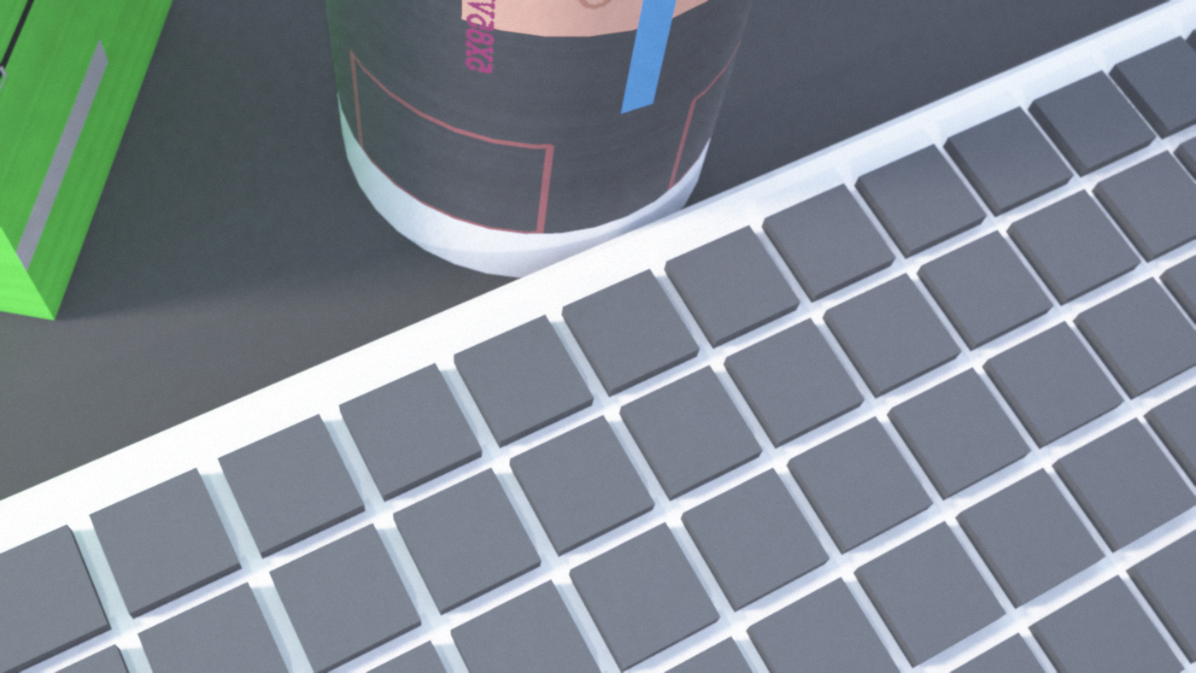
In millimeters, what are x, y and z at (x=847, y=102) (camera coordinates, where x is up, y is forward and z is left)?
(45, 258, -48)

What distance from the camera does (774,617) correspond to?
0.19 m

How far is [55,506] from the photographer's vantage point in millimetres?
194

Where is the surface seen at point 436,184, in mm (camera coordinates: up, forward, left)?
(24, 213, 26)

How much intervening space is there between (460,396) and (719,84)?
63mm

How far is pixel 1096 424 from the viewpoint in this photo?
0.22 metres

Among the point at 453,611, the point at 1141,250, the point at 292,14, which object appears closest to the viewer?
the point at 453,611

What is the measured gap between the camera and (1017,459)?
0.21 m

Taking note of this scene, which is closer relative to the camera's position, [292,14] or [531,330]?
[531,330]

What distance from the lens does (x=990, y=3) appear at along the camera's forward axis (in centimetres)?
27.2

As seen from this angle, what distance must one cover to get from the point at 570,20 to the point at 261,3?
0.338 feet

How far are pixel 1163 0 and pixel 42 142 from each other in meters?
0.22

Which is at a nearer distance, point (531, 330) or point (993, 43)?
point (531, 330)

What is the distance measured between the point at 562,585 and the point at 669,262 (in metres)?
0.06

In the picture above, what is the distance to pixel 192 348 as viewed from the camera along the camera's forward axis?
222mm

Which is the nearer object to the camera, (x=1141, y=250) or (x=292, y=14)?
(x=1141, y=250)

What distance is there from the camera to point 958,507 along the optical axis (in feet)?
0.68

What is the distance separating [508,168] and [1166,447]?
0.371 feet

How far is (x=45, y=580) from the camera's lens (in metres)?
0.19

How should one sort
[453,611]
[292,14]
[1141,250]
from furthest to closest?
1. [292,14]
2. [1141,250]
3. [453,611]

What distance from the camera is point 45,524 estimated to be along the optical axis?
0.19m

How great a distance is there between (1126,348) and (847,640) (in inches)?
2.75

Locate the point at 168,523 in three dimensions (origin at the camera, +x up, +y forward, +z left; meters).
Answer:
(-0.026, 0.192, 0.061)
